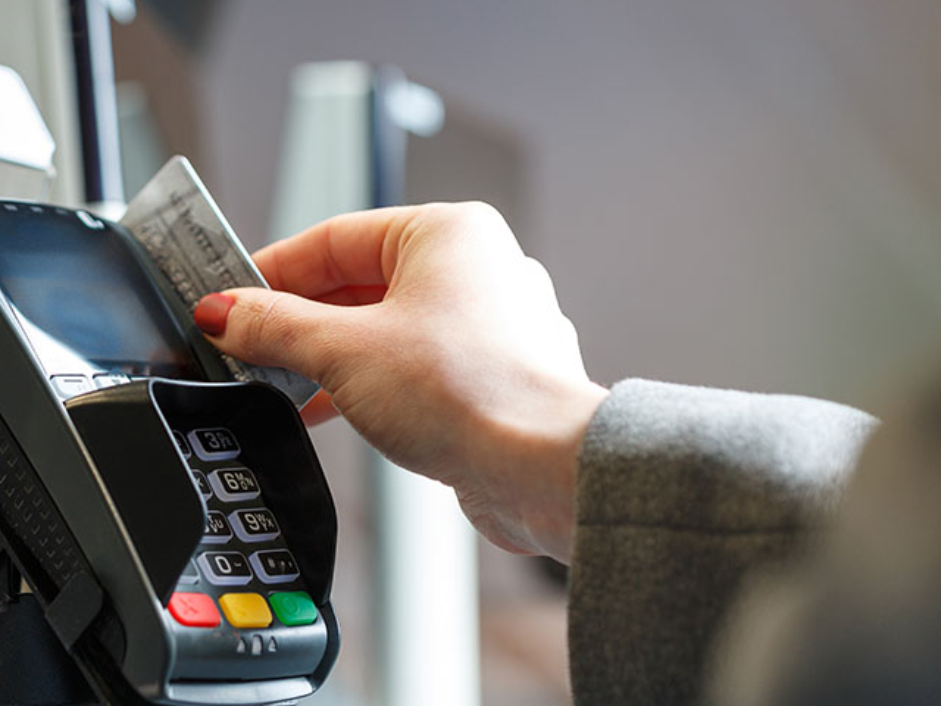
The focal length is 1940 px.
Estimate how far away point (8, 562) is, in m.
0.546
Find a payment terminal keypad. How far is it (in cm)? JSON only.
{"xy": [240, 574], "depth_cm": 55.2}
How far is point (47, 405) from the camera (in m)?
0.534
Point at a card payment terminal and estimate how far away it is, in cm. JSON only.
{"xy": [106, 450], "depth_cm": 53.2}
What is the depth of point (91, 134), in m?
0.827
